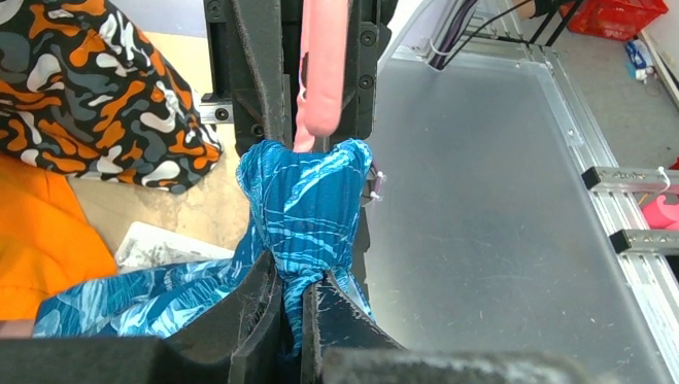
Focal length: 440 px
**If I'm looking through this camera, how far away is the surface at (103, 57)?
A. 7.2 inches
B. 75.5 inches
C. 15.8 inches
D. 34.5 inches**
C

**Find out if the surface at (442, 92) is farther than 10 inches from the camera
A. Yes
B. No**
A

**How far would I have to move to get from the surface at (615, 63) to the surface at (442, 92) in a straight line?
A. 91.3 inches
B. 62.3 inches
C. 133.8 inches**
A

